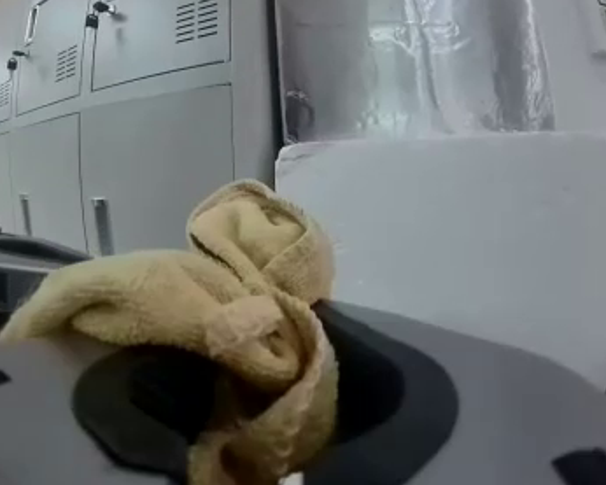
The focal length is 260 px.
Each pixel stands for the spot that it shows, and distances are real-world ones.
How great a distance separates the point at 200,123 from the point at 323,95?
0.585 feet

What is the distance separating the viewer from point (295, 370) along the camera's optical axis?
81 millimetres

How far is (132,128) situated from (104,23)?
0.21 m

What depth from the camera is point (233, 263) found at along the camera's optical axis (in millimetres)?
84

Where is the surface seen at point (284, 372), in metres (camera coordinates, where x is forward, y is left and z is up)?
(0.080, 0.005, -0.039)

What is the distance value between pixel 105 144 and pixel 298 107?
0.31 meters

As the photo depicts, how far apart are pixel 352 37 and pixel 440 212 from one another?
0.28m

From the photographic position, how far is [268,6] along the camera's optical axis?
29.5 cm

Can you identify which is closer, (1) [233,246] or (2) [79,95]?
(1) [233,246]

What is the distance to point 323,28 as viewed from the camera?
0.30 metres

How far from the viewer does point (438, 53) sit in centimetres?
30.1

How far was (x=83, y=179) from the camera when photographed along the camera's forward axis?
0.35 m

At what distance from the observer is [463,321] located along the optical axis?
26.7cm

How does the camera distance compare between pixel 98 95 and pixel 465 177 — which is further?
pixel 98 95

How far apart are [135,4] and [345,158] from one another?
41.2 cm

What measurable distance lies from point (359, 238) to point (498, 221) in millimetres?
136

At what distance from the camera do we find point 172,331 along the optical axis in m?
0.07

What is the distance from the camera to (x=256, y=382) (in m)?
0.08

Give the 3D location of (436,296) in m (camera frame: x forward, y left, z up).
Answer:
(0.262, -0.133, -0.058)

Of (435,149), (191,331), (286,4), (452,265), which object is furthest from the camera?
(286,4)

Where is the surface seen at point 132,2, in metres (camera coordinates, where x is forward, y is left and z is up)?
(0.251, 0.267, 0.366)

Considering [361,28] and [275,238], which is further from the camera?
[361,28]

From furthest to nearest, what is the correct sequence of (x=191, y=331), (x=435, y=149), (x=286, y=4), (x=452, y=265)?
1. (x=286, y=4)
2. (x=452, y=265)
3. (x=435, y=149)
4. (x=191, y=331)
